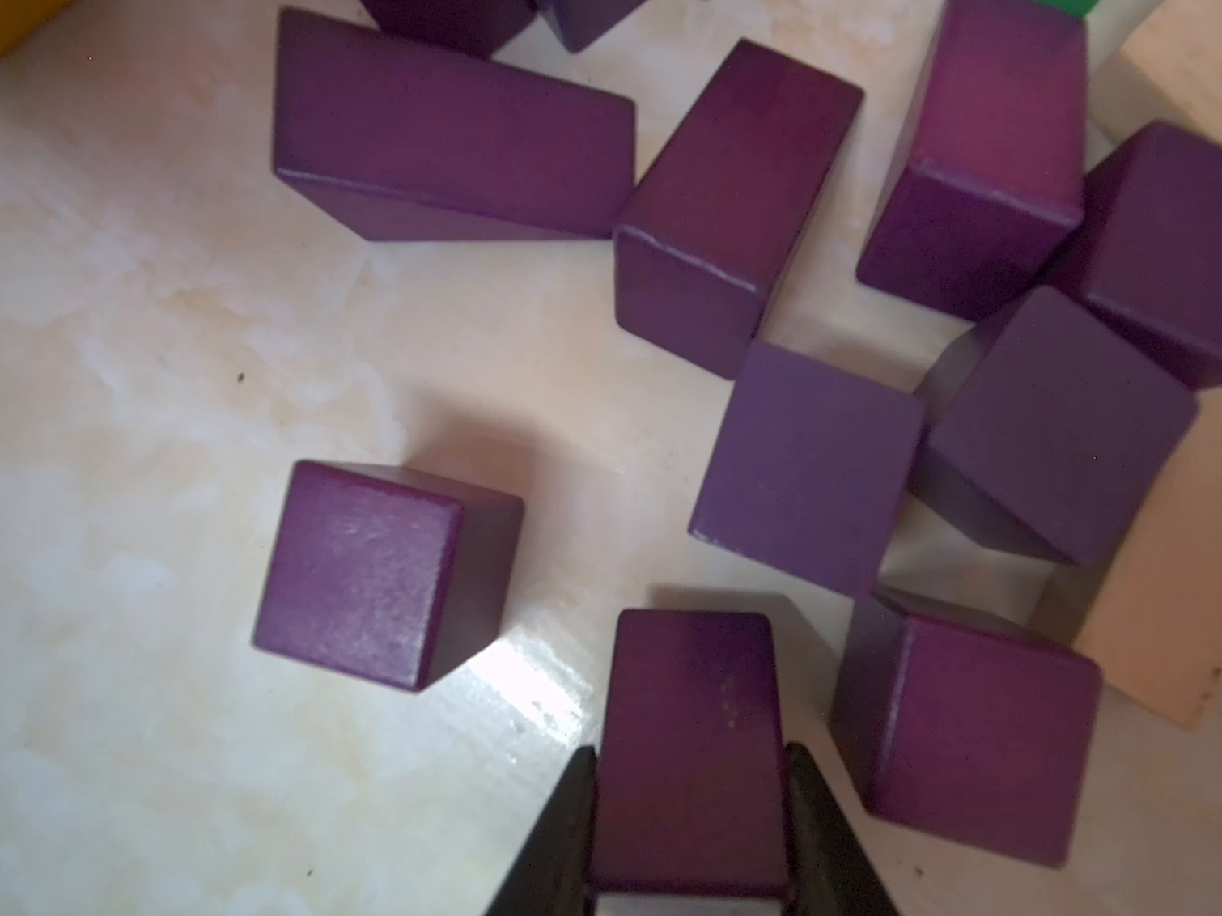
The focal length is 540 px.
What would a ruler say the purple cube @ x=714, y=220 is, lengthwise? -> 2.4 in
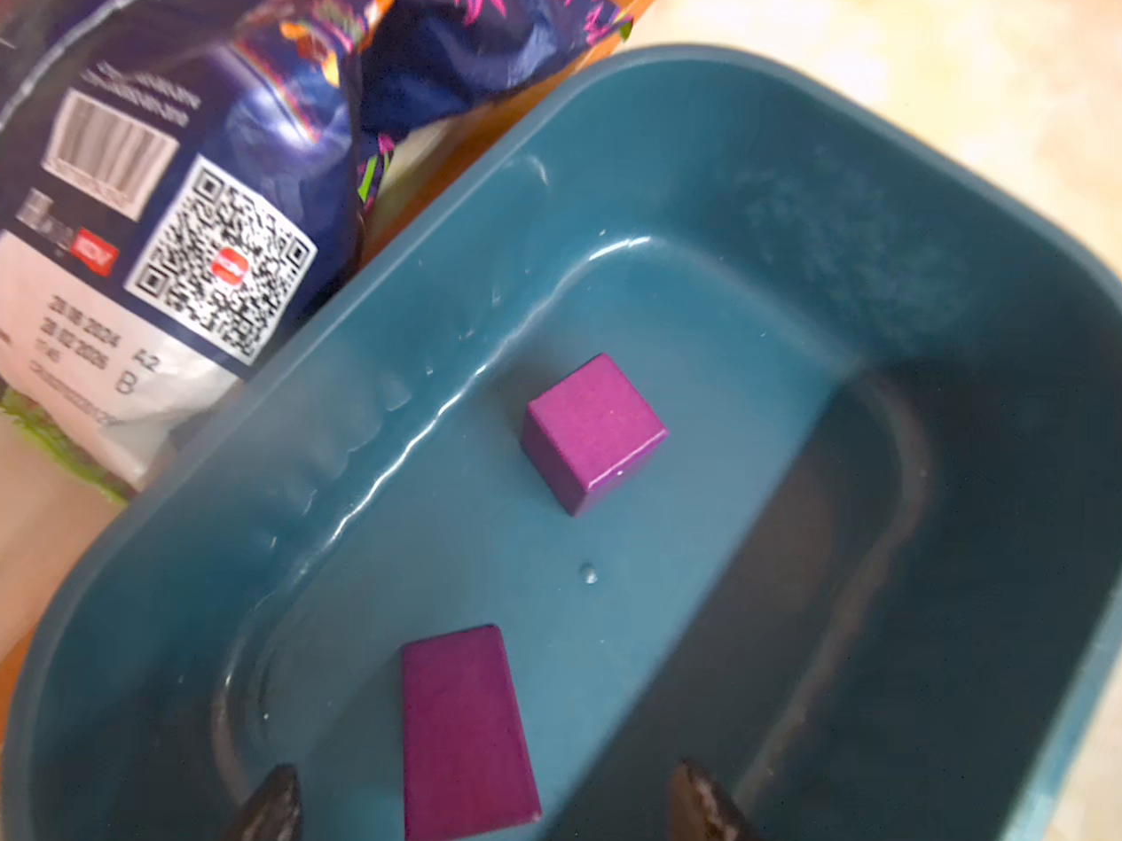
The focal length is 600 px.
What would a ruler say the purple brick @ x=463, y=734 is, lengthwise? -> 1.8 in
